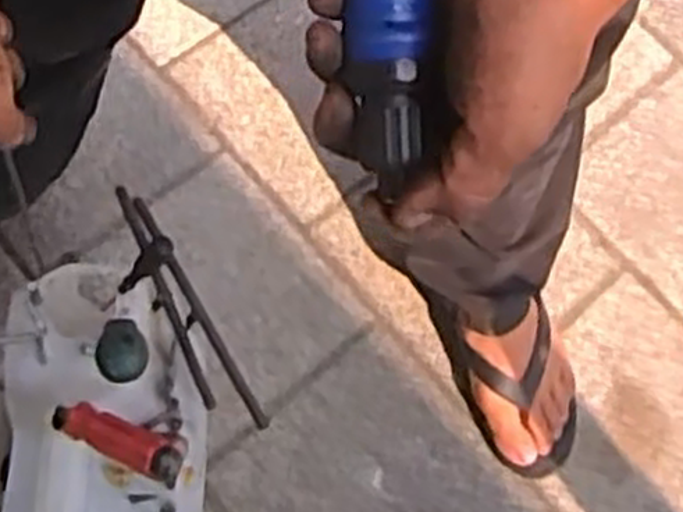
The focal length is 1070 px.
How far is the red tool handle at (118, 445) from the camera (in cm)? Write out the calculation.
Edges: (54, 411), (183, 466)
True size: about 8.7 cm
Size in pixels = sqrt((183 - 54)^2 + (466 - 411)^2) = 140 px
Depth = focal length * true size / size in pixels = 1070 * 8.7 / 140 = 66.5 cm
